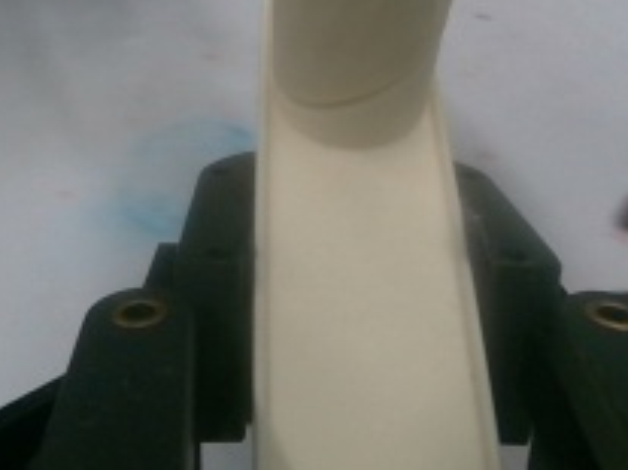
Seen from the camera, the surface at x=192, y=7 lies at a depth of 9.5 in.
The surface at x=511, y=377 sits 3.2 in from the camera.
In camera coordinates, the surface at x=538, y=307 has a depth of 3.1 in.
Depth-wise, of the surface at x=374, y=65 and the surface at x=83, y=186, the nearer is the surface at x=374, y=65.
